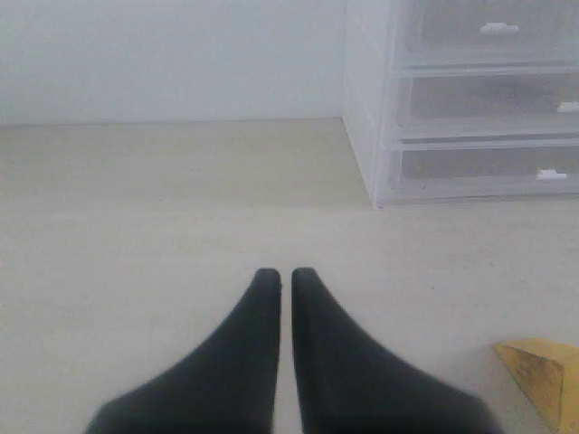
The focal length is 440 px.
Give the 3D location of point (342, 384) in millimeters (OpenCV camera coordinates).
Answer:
(8, 26, 62)

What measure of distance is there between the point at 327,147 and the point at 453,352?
0.336m

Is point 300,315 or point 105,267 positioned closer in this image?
point 300,315

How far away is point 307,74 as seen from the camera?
64.0 cm

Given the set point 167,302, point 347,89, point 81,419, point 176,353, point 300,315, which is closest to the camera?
point 300,315

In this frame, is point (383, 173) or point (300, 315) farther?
point (383, 173)

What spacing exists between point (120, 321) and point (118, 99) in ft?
1.324

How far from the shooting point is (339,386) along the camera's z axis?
0.061m

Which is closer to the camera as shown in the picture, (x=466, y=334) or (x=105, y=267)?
(x=466, y=334)

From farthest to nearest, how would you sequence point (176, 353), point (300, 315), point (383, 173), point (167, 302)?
point (383, 173)
point (167, 302)
point (176, 353)
point (300, 315)

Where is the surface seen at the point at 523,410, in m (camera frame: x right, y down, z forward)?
(0.148, 0.135, 0.283)

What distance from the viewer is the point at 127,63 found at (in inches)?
24.64

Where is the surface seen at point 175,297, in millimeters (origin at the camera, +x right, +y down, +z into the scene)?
(-94, 83, 372)

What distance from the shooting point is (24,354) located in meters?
0.326

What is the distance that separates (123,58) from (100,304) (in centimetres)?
38.6

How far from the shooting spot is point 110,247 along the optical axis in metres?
0.430

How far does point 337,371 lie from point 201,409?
0.022m

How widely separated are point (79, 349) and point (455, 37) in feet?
1.310

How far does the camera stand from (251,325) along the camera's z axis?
0.084m

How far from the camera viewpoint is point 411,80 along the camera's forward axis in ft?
1.352

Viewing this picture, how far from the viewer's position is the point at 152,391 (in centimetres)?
6.1

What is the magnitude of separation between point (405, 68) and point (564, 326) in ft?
0.808

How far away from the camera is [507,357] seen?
31.0cm
